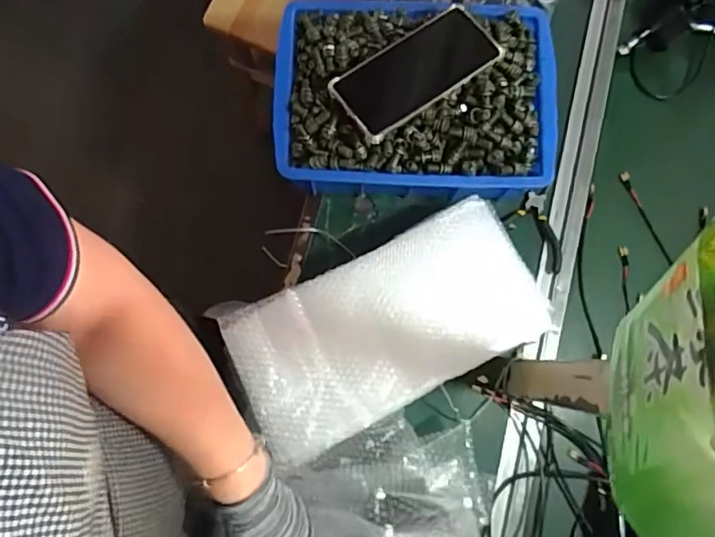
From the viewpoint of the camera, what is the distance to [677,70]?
708mm

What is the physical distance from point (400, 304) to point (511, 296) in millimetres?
112

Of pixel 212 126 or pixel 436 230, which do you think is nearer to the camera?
pixel 436 230

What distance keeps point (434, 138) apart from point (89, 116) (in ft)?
4.959

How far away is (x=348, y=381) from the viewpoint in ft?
1.785

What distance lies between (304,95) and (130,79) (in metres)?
1.347

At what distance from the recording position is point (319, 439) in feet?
1.752

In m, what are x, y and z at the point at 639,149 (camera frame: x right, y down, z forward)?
(0.347, -0.146, 0.687)

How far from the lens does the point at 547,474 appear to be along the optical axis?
0.605 meters

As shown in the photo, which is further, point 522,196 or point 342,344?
point 522,196

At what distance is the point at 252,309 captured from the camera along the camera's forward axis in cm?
55.7

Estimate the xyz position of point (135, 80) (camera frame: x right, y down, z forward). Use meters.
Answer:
(-0.678, -0.575, 1.705)

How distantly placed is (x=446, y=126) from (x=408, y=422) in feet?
1.060

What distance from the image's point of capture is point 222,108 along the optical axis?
1.756m

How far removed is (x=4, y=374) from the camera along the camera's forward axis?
24.7 cm

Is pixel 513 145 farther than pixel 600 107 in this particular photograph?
No

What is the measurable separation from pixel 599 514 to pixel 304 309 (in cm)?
39.9

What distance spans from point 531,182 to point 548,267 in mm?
118

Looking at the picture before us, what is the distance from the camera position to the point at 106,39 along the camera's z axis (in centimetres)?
165.9

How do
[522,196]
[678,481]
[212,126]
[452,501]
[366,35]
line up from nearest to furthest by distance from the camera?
[678,481] < [452,501] < [366,35] < [522,196] < [212,126]

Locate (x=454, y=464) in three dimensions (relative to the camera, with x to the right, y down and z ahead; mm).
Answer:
(99, 200, 569)

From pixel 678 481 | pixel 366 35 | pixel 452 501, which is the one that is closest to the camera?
pixel 678 481

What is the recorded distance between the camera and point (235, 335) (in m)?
0.543
